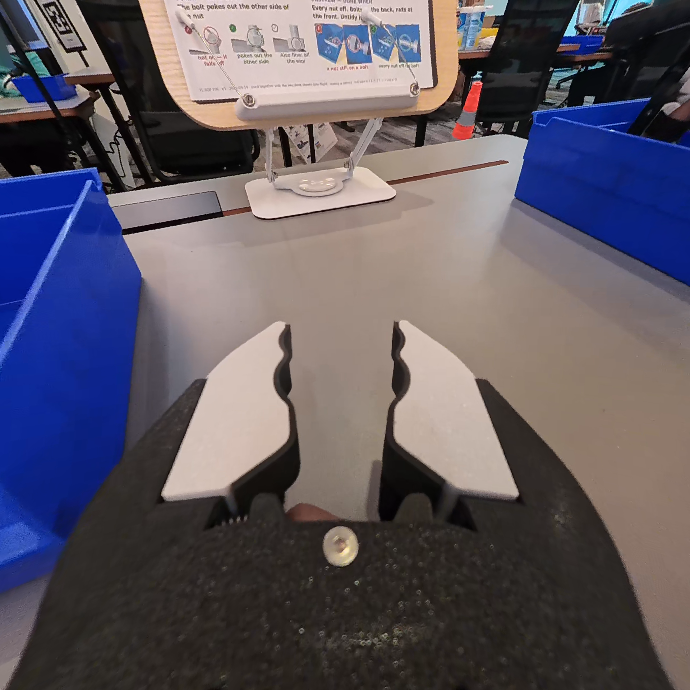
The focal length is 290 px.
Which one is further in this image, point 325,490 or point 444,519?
point 325,490

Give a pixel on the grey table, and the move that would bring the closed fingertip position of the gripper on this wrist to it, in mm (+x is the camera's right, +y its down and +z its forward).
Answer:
(373, 268), offset (33, -75, 178)

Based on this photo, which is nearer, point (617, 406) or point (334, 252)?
point (617, 406)

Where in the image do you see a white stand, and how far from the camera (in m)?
[321, 190], 0.456 m

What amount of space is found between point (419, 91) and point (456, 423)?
1.357 feet

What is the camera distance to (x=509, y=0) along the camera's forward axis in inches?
71.12

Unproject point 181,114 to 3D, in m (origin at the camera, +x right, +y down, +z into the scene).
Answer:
(-0.739, -1.042, 1.309)

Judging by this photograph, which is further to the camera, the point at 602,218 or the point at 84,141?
the point at 84,141

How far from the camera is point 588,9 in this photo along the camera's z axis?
2.577 meters

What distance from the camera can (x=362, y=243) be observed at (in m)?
0.361

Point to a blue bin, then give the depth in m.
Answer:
(56,298), 0.147 m

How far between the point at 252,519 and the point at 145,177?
2.629 metres

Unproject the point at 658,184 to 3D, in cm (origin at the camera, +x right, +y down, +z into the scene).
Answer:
(30.2, -15.4, 27.9)

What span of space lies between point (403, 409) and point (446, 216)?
40.2 centimetres

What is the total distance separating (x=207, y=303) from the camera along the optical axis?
0.287m

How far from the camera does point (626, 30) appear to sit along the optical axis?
12.87 inches

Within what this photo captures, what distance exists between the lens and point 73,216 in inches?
7.42

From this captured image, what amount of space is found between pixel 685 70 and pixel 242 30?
47.0cm

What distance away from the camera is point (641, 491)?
0.534 feet

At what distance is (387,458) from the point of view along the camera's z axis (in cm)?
7.5
